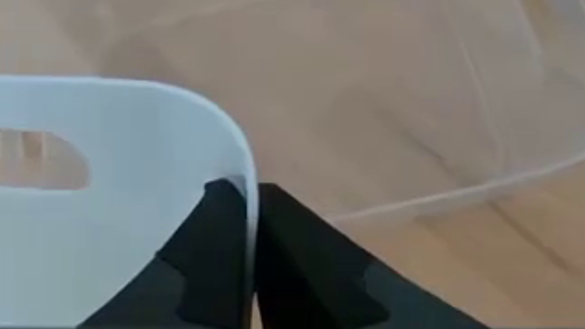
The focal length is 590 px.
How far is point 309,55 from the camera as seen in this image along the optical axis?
286 mm

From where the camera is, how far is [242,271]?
7.8 cm

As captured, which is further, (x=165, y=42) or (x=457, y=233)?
(x=165, y=42)

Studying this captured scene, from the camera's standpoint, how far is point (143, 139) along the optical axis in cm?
11.8

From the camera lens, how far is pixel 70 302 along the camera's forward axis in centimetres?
13.8

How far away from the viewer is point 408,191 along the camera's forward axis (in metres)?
0.266

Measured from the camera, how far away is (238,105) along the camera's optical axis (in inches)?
11.00

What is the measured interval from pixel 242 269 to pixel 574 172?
223mm

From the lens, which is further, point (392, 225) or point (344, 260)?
point (392, 225)

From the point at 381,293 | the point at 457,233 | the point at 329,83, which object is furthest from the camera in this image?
the point at 329,83

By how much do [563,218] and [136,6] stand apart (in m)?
0.219

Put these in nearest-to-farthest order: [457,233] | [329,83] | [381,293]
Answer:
[381,293] < [457,233] < [329,83]

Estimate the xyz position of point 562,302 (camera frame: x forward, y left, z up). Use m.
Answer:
(0.252, -0.102, -0.052)

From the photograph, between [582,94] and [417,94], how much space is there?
68mm

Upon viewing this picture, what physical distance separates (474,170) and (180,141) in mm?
180

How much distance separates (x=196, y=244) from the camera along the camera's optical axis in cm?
8.1

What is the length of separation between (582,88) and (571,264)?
76 mm

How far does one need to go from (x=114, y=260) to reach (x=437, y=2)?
8.47 inches

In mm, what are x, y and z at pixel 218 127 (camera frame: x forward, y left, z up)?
(109, 14, 7)

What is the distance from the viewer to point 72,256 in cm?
13.5

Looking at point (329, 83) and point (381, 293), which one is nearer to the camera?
point (381, 293)

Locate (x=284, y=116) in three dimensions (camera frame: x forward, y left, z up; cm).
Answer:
(27.7, 0.5, 2.3)

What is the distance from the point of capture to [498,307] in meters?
0.252
